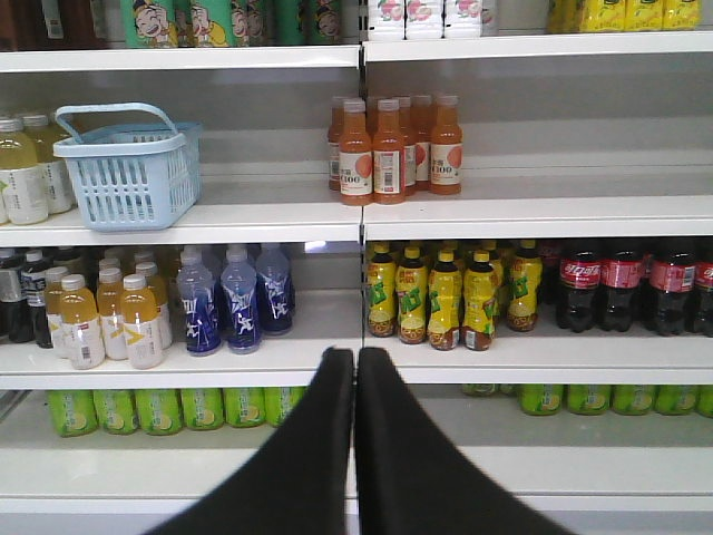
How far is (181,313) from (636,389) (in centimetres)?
104.1

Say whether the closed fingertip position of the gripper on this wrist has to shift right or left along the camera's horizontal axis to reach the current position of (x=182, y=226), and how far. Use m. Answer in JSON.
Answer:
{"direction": "left", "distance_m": 0.304}

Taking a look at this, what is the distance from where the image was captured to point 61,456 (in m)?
1.23

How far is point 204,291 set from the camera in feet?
3.60

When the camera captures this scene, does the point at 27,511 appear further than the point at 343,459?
Yes

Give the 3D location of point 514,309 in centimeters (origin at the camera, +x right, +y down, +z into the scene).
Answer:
(34.0, 12.5, 117.1)

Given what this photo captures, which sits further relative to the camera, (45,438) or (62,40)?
(45,438)

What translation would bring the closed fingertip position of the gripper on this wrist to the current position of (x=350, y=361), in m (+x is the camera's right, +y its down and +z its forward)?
(-0.001, -0.008, -0.012)

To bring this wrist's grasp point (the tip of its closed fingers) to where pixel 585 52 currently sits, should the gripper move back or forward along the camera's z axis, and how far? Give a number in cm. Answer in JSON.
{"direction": "forward", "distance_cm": 73.1}

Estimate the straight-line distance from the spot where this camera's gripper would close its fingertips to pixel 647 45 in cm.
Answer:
92.3

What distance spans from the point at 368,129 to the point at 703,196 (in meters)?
0.66

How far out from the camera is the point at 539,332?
3.860 feet

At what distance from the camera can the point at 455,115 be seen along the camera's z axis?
3.621ft

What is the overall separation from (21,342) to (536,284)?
3.630 feet

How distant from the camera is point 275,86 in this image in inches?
48.70

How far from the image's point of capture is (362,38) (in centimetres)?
115.5

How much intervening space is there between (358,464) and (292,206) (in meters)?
0.99

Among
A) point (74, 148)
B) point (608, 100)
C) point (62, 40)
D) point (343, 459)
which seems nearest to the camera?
point (343, 459)

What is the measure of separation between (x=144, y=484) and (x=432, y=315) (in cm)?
69.0

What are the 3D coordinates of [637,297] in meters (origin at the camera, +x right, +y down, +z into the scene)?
(0.601, 0.099, 1.171)

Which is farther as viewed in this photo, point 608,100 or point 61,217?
point 608,100

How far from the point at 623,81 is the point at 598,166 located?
0.19 m

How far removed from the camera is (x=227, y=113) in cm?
126.0

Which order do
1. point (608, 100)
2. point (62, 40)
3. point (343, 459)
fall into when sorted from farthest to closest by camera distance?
1. point (608, 100)
2. point (62, 40)
3. point (343, 459)

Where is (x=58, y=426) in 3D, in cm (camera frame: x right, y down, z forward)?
(-68.2, 40.7, 128.1)

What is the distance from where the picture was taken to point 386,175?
3.469ft

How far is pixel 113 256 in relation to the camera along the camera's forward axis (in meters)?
1.16
